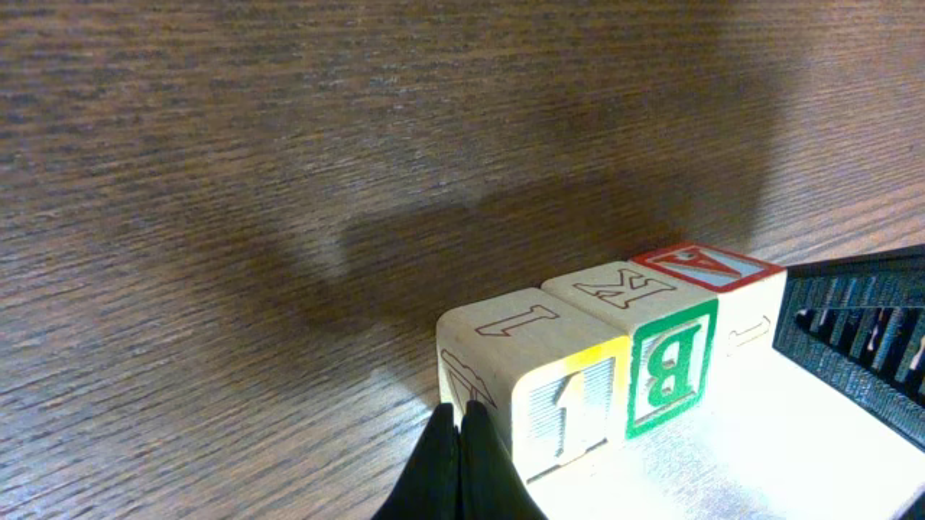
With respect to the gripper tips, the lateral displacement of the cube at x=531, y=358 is 1.4 centimetres right.
